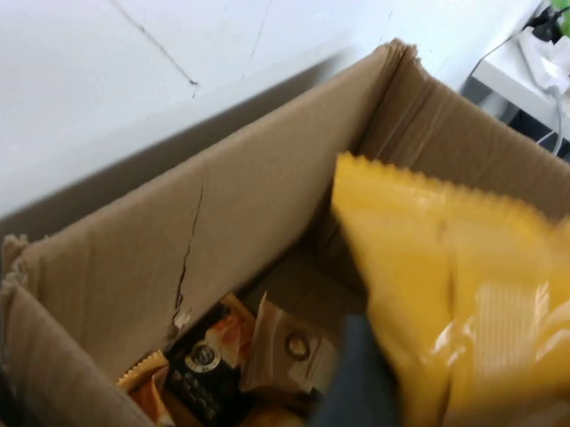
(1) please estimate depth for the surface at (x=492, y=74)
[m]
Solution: 0.690 m
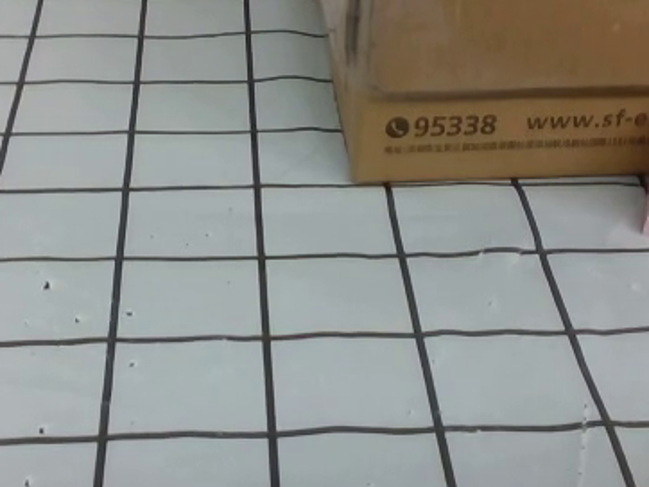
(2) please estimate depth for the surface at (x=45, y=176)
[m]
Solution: 0.401 m
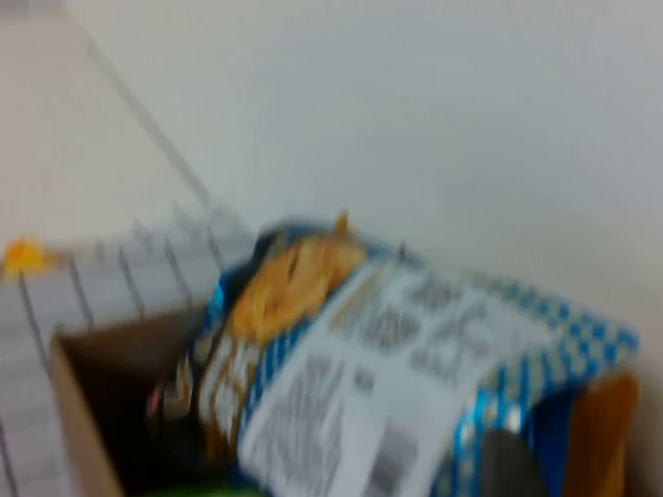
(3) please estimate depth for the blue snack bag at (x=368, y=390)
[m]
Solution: 0.281 m
